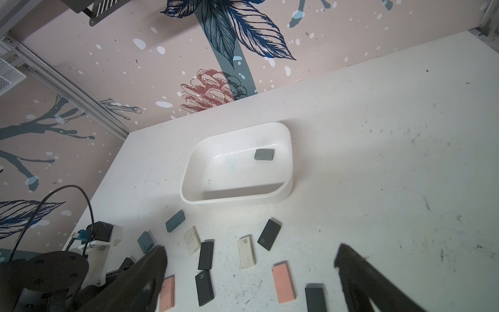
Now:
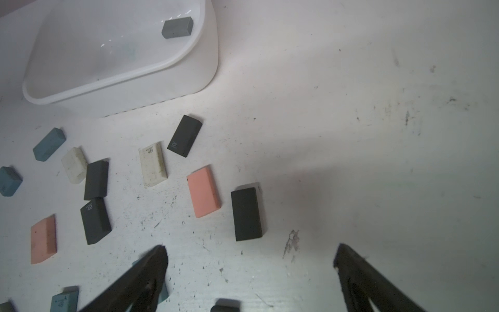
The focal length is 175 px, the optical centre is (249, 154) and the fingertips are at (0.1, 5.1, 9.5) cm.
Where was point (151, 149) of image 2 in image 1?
[246, 241]
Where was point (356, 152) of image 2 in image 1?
[401, 275]
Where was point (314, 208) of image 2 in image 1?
out of view
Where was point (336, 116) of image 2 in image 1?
[383, 241]
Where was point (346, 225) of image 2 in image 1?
out of view
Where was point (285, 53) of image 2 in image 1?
[341, 184]
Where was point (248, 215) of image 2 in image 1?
[319, 310]
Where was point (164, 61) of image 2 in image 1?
[268, 194]
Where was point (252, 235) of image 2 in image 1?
out of view
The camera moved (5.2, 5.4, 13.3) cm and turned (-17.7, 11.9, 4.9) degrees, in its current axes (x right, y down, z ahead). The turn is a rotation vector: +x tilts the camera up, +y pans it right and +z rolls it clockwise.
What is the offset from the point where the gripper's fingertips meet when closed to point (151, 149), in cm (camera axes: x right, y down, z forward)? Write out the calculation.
Same point in image 1: (246, 241)
Lens distortion: small
Without the rotation = (246, 241) rotated by (17.7, -11.9, -4.9) degrees = (216, 183)
Shift in x = 216 - 151 = 65 px
Pixels from centre = 216 - 249 = -33 px
Depth = (focal length × move right - pixels from centre × move ahead) / shift = (175 × 5.2 - (-33) × 13.3) / 65 = (910 - (-438.9)) / 65 = 1348.9 / 65 = 20.8 cm
Right of the camera = (x - centre x) × depth / focal length = (151 - 249) × 20.8 / 175 = -11.6 cm
Down from the camera = (y - centre y) × depth / focal length = (149 - 154) × 20.8 / 175 = -0.6 cm
Offset = (right, down, depth) - fingertips = (-11.6, -0.6, 20.8) - (0.1, 5.1, 9.5) = (-11.7, -5.7, 11.3) cm
Between the fingers? no
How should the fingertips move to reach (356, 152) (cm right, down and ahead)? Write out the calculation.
Same point in image 1: (401, 275)
Lens distortion: small, but non-square pixels can throw off triangulation
Estimated depth ≈ 17.1 cm
Right of the camera = (x - centre x) × depth / focal length = (356 - 249) × 17.1 / 175 = 10.5 cm
Down from the camera = (y - centre y) × depth / focal length = (152 - 154) × 17.1 / 175 = -0.2 cm
Offset = (right, down, depth) - fingertips = (10.5, -0.2, 17.1) - (0.1, 5.1, 9.5) = (10.4, -5.3, 7.6) cm
Between the fingers? no
